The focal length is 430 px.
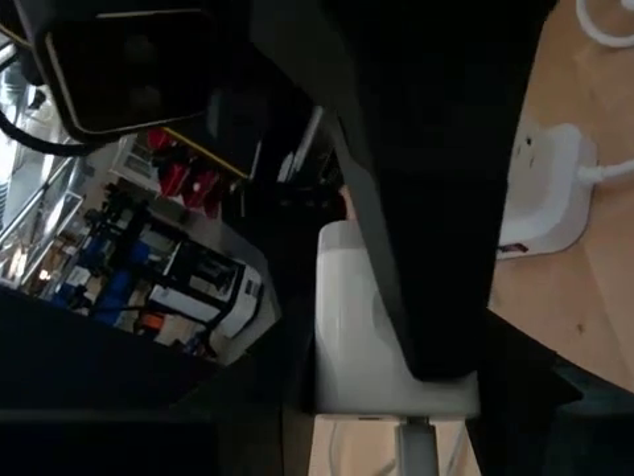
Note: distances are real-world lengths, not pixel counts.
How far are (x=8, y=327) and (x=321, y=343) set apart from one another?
10.447 ft

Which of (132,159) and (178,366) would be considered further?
(132,159)

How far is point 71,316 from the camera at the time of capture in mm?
2859

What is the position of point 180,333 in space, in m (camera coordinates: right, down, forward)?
(-1.115, 0.785, 3.562)

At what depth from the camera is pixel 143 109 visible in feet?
0.475

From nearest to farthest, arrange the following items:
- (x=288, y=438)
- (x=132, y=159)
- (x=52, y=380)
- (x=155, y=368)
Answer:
(x=288, y=438) → (x=52, y=380) → (x=155, y=368) → (x=132, y=159)

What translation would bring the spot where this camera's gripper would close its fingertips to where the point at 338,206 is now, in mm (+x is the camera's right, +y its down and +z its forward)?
(-8, -32, 61)

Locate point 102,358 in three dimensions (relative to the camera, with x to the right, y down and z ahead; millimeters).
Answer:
(-1390, 785, 2837)

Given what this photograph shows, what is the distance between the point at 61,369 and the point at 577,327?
3.073 metres

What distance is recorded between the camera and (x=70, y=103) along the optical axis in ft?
0.441

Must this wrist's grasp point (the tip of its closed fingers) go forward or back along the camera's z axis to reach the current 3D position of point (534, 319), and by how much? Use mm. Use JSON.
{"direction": "forward", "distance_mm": 140}

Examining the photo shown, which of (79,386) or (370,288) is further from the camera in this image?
(79,386)

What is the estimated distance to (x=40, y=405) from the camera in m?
2.515

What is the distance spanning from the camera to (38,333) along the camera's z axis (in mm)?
2701

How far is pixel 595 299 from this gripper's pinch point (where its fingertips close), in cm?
17.6

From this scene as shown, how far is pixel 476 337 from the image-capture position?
76 millimetres

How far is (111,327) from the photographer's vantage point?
2962 mm

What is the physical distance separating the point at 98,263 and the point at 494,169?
133.12 inches

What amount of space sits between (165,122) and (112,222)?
3.008m

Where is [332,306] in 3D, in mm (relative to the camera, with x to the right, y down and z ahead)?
(3, 14, 86)

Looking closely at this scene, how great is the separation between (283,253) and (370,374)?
0.278 feet

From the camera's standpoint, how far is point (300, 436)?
74 millimetres

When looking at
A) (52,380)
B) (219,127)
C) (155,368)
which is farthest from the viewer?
(155,368)

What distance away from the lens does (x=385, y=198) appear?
0.073 m

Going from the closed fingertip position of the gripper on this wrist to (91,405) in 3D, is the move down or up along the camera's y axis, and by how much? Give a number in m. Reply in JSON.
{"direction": "down", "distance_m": 1.004}

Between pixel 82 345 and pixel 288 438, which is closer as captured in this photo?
pixel 288 438

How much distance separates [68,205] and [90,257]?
2.215 metres
